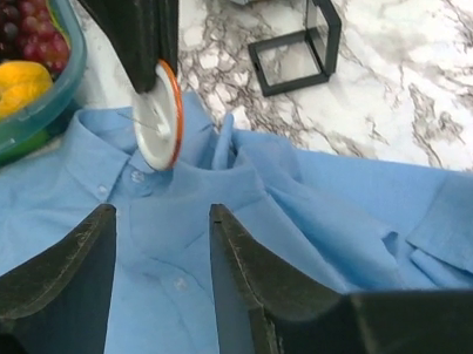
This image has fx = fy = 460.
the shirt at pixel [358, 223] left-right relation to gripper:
Right
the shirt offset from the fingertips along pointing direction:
7.7 cm
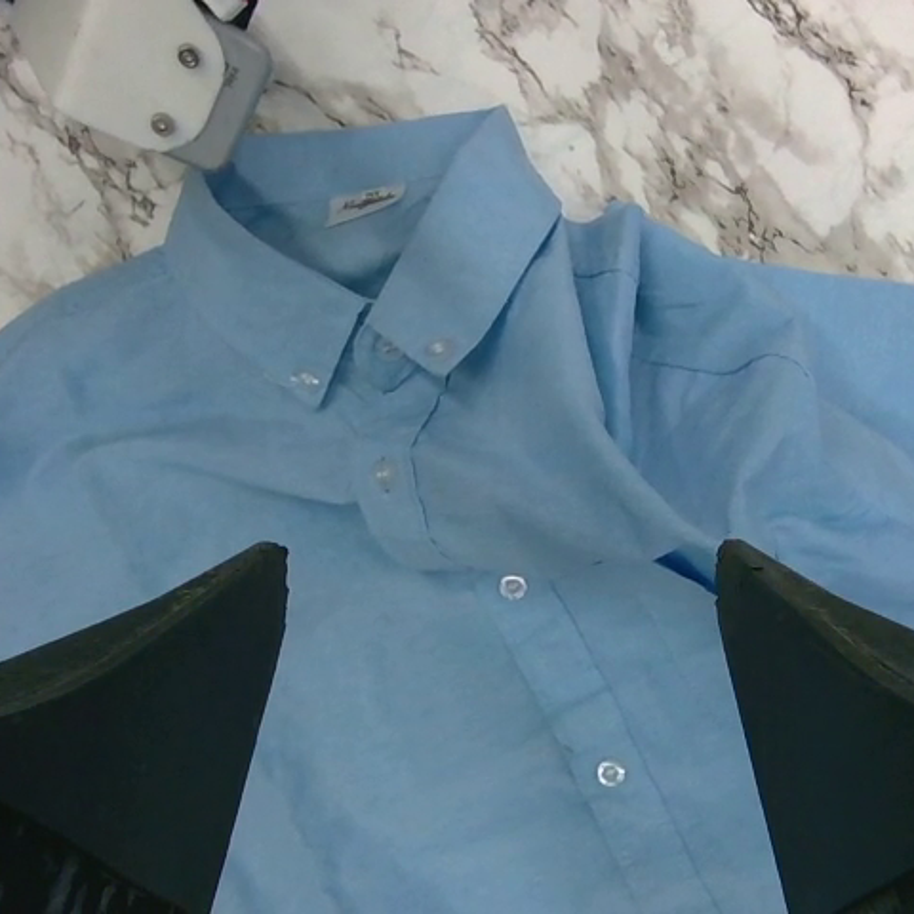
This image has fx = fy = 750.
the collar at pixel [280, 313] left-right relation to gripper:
Left
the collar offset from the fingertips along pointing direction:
14.7 cm
